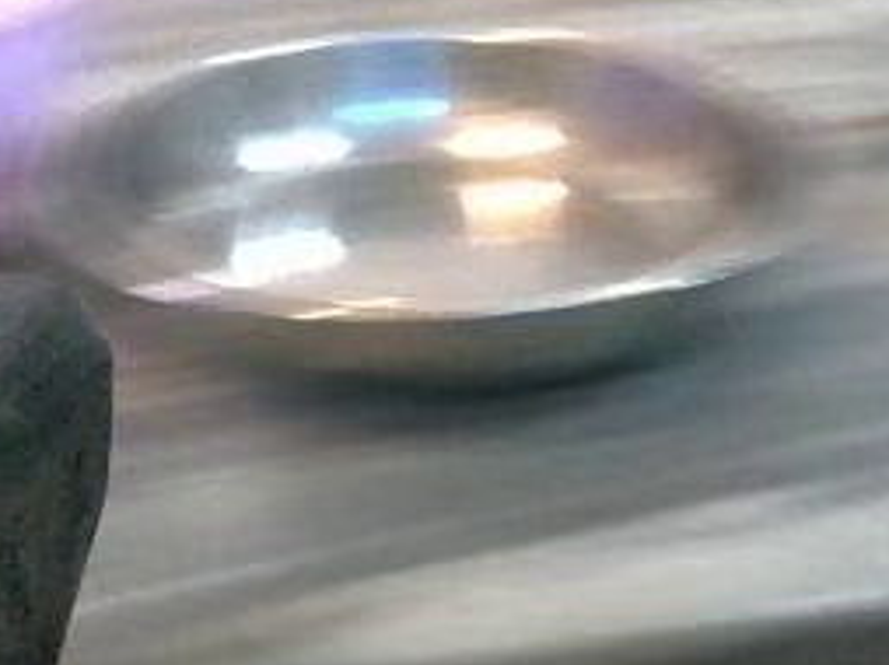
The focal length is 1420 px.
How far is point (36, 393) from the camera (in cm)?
8.4
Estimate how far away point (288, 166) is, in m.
0.325
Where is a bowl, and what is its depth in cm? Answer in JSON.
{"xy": [383, 204], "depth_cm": 32.5}
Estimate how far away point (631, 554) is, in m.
0.227
